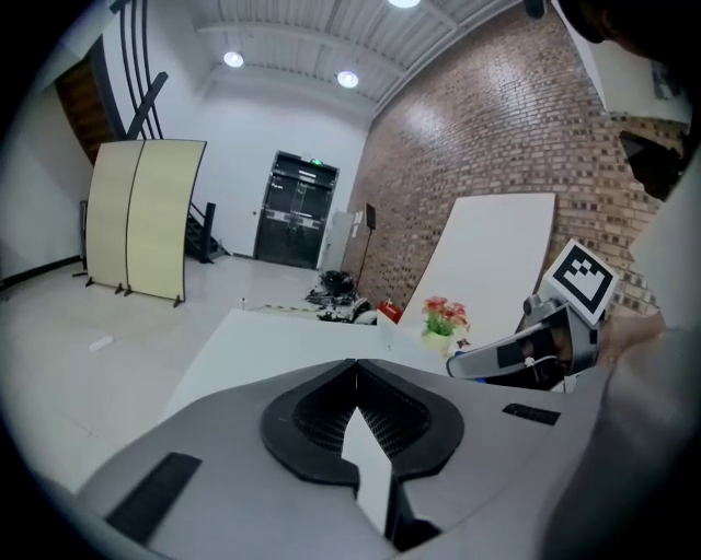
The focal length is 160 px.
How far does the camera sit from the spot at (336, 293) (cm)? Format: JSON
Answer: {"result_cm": 299}
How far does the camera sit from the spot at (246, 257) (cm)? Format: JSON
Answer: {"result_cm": 431}
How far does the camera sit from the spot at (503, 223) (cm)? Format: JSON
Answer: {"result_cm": 91}
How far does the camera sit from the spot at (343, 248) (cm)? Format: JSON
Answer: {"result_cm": 433}
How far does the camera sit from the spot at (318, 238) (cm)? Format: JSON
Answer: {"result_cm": 498}
